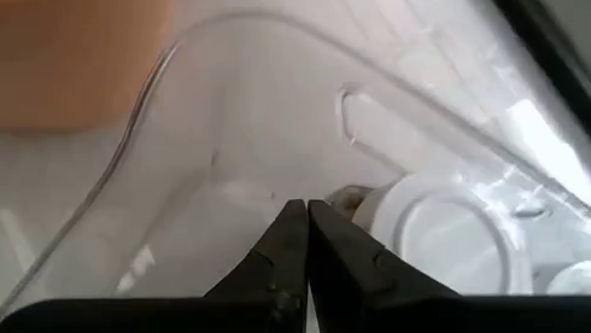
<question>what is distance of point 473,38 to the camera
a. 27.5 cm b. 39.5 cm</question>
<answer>a</answer>
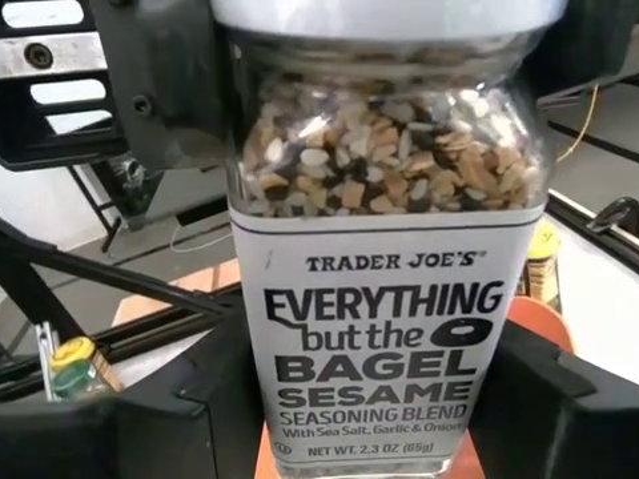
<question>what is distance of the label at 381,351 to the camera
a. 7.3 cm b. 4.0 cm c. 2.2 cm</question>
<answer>a</answer>
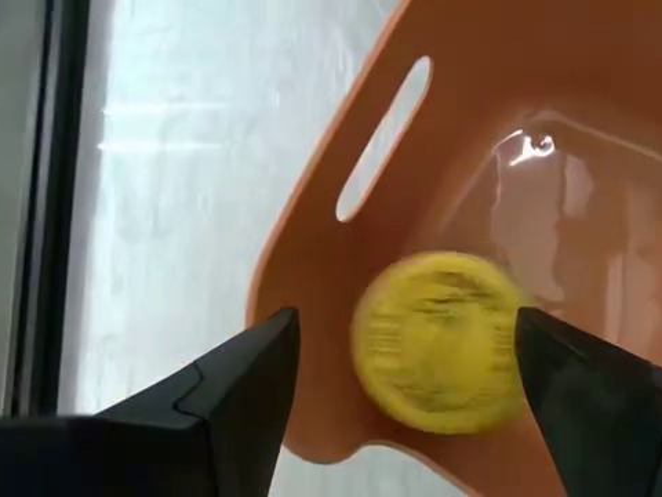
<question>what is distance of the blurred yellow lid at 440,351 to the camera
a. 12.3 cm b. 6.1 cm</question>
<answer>a</answer>
